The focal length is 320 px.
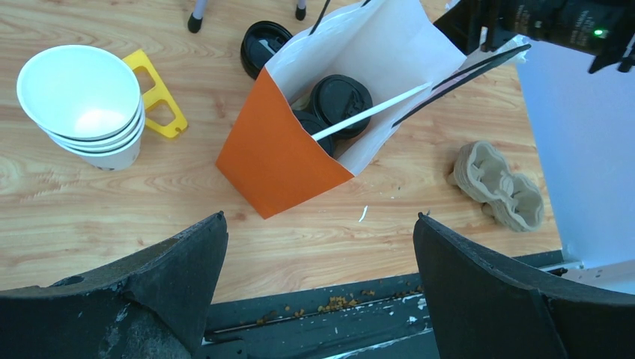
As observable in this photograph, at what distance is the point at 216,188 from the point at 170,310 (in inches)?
15.50

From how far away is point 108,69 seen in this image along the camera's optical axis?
0.311 metres

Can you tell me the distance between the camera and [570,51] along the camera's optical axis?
31.33 inches

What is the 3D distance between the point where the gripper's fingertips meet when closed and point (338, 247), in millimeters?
389

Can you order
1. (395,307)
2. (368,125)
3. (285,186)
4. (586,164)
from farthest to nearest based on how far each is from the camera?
1. (586,164)
2. (395,307)
3. (368,125)
4. (285,186)

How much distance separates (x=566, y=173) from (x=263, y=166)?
2.685 ft

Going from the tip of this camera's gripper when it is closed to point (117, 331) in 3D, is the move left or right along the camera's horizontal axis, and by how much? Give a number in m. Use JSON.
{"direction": "left", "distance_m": 0.042}

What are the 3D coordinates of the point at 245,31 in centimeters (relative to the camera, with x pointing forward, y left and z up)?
(55.0, 13.2, 25.9)

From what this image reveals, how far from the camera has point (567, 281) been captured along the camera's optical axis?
0.254 feet

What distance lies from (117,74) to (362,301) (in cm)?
45.9

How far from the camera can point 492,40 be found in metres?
0.371

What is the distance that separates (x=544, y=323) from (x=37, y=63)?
0.379m

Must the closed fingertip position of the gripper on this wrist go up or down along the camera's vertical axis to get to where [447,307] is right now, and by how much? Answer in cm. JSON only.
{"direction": "down", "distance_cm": 2.5}

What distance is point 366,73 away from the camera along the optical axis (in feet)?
1.432

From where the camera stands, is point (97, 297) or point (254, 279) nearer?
point (97, 297)

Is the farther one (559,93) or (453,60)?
(559,93)

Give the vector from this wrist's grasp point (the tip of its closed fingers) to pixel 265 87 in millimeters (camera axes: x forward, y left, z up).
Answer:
(101, 43, 92)

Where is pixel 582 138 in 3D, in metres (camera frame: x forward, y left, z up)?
(0.775, -0.628, 0.106)

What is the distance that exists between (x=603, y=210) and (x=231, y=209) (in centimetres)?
82.7

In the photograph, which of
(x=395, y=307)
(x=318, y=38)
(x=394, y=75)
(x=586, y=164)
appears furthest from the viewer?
(x=586, y=164)

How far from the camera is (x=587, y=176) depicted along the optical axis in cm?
76.6

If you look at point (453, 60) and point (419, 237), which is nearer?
point (419, 237)

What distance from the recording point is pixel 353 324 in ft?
1.660

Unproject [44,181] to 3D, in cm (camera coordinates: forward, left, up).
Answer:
(38.5, 33.6, 0.1)

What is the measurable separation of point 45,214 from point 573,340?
49.2 centimetres

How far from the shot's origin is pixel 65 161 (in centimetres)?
39.8

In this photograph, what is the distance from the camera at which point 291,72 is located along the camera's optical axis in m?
0.335
